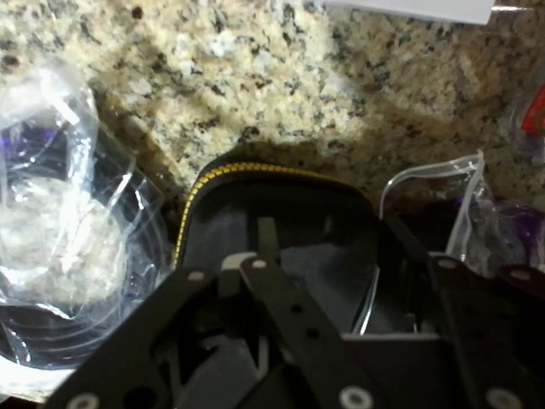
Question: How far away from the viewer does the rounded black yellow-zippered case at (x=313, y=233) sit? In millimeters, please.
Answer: 188

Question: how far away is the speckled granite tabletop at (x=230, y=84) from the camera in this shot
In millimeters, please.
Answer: 208

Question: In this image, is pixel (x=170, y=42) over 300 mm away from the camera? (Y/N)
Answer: N.

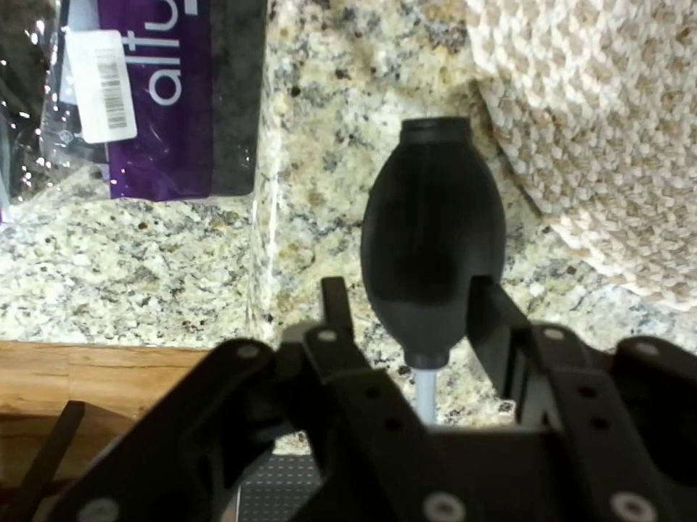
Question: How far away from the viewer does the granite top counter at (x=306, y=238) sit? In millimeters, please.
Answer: 245

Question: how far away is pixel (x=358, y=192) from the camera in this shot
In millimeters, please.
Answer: 243

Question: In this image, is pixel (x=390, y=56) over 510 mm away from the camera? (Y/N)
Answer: N.

